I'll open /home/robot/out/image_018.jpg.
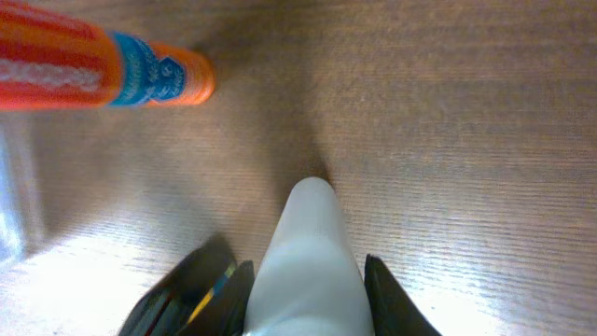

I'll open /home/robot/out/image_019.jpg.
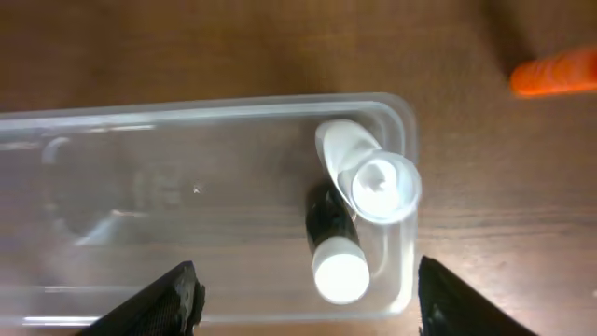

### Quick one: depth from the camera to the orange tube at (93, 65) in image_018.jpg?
The camera is 9.1 centimetres from the orange tube at (93, 65) in image_018.jpg.

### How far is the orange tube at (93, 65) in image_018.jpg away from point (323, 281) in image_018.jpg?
Somewhere around 9.2 centimetres.

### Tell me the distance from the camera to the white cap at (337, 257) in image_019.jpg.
Close to 16.4 centimetres.

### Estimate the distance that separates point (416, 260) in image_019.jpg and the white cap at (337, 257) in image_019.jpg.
Estimated: 15.1 centimetres.

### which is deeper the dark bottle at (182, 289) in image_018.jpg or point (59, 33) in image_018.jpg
Farther: the dark bottle at (182, 289) in image_018.jpg

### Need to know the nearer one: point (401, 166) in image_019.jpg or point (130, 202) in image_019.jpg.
That would be point (401, 166) in image_019.jpg.

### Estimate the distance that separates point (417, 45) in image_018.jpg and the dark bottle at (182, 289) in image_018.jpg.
roughly 16.5 centimetres

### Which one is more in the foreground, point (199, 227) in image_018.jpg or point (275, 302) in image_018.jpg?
Point (275, 302) in image_018.jpg.

